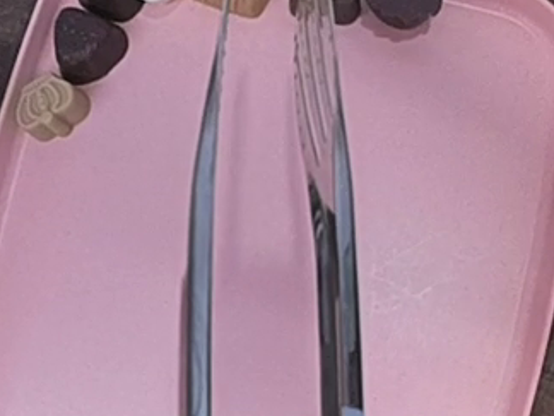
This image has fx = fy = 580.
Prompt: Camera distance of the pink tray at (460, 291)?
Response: 19.9cm.

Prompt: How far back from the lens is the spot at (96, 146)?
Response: 22.0cm.

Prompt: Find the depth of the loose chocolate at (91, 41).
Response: 21.0cm.

